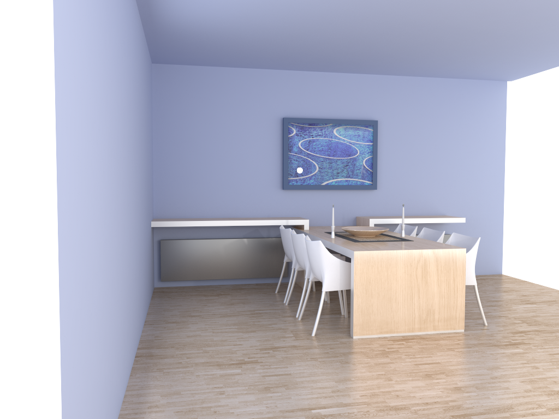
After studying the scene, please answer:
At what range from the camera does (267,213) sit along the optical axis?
614 centimetres

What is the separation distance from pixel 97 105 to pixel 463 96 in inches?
224

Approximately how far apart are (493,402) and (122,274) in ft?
7.45

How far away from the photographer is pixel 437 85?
6.51 meters

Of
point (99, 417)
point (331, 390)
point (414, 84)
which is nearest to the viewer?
point (99, 417)

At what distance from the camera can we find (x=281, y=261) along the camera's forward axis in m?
6.13

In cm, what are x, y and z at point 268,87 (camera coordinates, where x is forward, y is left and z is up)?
(606, 14, 153)

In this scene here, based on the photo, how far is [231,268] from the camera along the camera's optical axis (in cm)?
600

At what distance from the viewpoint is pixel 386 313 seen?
13.1ft

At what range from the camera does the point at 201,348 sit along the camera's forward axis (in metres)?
3.71

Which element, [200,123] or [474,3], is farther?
[200,123]

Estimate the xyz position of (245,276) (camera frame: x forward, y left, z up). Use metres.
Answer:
(6.04, 0.42, -0.84)

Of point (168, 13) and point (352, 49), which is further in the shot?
point (352, 49)

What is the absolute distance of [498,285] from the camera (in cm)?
606

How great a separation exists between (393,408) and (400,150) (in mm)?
4302

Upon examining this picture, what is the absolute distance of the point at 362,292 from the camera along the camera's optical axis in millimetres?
3948

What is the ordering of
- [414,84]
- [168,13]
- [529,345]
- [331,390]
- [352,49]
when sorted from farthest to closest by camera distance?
[414,84] > [352,49] > [168,13] > [529,345] > [331,390]

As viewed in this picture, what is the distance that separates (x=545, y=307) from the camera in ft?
16.4

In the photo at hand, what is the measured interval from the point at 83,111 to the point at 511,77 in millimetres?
6216

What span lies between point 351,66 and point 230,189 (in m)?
2.11

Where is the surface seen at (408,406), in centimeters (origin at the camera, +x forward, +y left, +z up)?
(274, -73, -112)

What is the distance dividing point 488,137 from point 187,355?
17.0 feet

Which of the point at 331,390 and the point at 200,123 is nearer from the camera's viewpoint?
the point at 331,390
